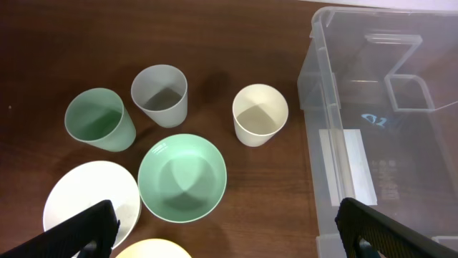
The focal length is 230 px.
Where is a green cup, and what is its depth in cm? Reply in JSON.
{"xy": [99, 125], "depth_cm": 36.3}
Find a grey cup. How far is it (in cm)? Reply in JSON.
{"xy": [159, 84], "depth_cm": 36.8}
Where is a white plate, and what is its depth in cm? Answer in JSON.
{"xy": [99, 181], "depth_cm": 33.3}
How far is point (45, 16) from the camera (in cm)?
47.8
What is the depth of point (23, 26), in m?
0.466
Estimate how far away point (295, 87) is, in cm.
43.1
